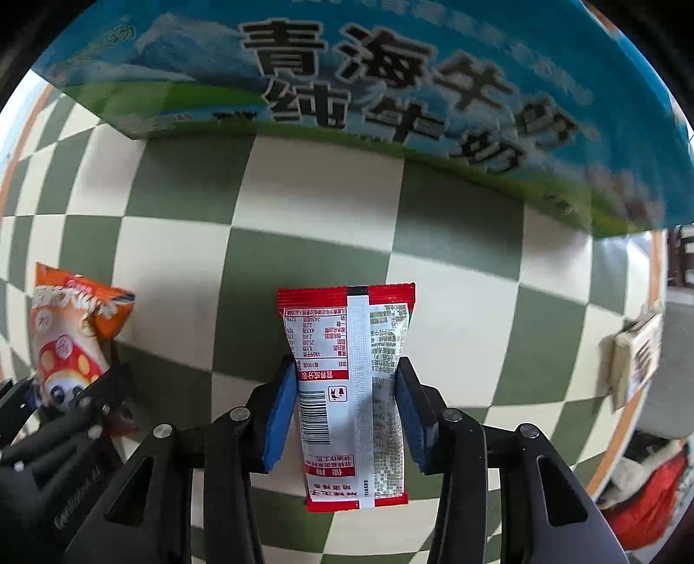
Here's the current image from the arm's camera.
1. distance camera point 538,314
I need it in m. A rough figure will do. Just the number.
0.13
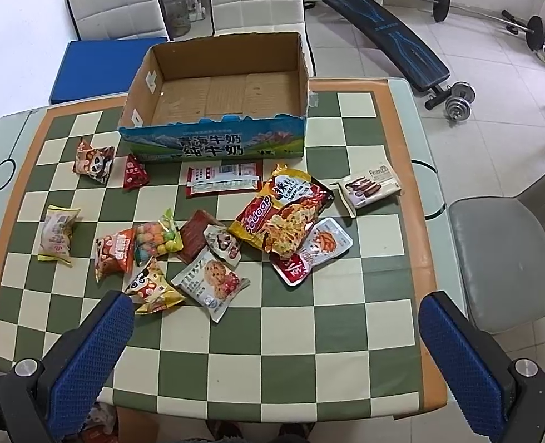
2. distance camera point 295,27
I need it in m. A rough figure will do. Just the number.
1.30
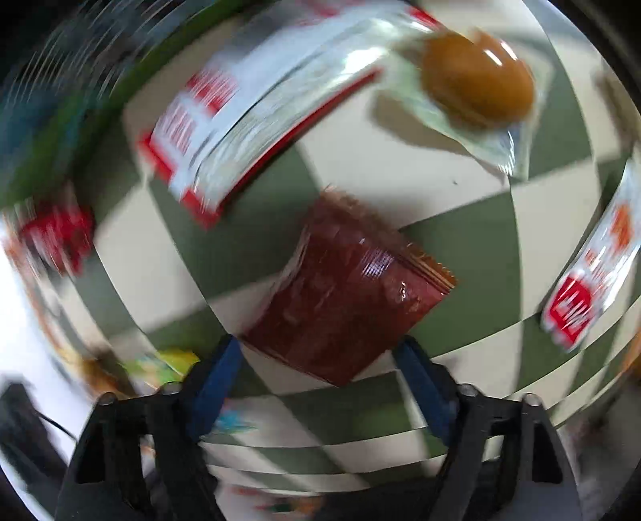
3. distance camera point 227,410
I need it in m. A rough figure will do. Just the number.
0.18
